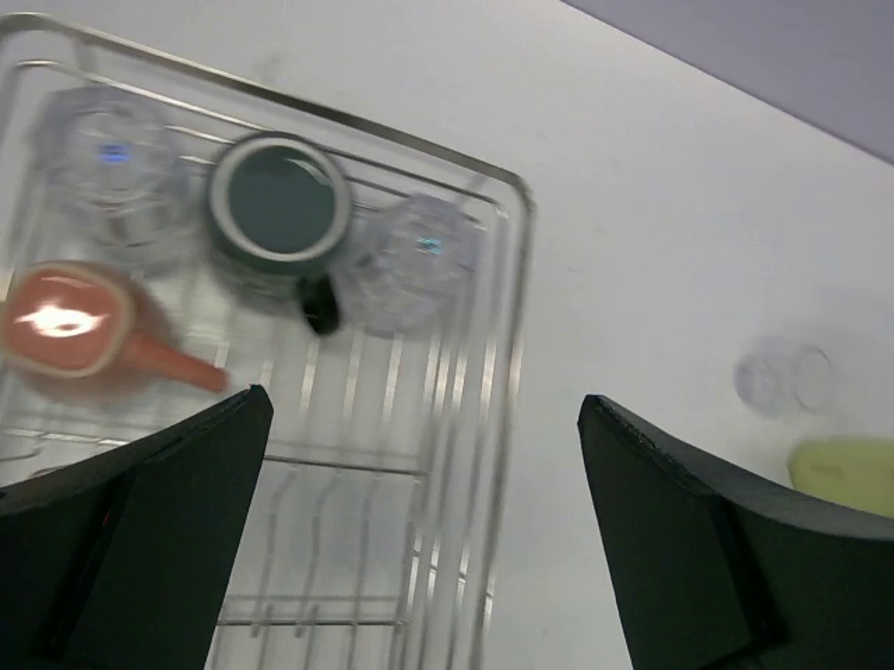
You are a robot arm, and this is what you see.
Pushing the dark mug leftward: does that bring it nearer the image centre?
no
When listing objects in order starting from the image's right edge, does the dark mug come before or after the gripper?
after
